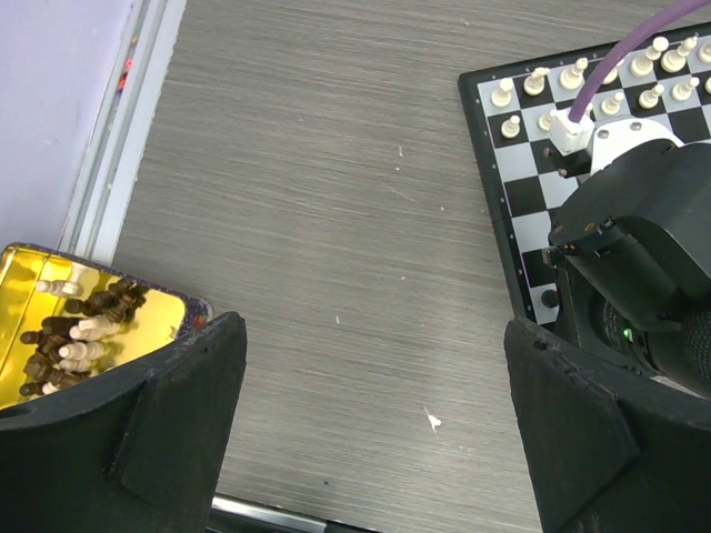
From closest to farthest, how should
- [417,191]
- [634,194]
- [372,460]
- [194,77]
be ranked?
1. [634,194]
2. [372,460]
3. [417,191]
4. [194,77]

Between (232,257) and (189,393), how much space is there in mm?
351

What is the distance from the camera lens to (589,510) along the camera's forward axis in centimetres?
8.7

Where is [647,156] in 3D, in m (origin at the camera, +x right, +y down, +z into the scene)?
(0.106, -0.040, 0.168)

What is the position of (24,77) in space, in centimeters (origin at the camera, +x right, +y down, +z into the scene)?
(-28.5, -16.4, 42.8)

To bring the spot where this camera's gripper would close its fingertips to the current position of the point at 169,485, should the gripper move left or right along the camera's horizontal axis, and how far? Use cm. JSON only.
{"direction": "left", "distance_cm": 4.3}

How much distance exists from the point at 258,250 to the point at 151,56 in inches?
9.07

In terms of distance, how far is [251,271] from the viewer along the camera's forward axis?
44.5 cm

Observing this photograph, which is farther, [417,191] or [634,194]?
[417,191]

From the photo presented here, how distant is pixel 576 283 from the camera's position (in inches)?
10.50

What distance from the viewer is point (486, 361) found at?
1.354 ft

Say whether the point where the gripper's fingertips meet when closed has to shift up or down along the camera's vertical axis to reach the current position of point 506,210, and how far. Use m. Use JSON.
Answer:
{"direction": "up", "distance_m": 0.068}

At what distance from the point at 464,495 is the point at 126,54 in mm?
535

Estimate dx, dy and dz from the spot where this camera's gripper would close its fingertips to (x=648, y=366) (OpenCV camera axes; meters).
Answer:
(0.137, 0.031, 0.076)

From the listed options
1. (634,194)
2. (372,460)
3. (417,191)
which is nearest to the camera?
(634,194)

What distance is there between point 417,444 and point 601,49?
1.293 feet

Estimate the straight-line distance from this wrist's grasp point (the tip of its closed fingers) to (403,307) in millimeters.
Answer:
280

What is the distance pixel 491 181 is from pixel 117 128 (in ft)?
1.21

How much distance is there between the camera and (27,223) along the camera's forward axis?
0.47m

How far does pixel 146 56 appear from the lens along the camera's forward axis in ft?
1.62

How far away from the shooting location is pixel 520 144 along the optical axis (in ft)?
1.38

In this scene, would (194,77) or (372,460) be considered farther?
(194,77)

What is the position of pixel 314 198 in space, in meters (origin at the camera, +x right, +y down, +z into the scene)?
(-0.037, -0.063, 0.449)

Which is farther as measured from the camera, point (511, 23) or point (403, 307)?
point (511, 23)

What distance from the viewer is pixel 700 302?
0.16m

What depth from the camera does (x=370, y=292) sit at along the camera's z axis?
1.415 feet

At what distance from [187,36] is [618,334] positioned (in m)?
0.47
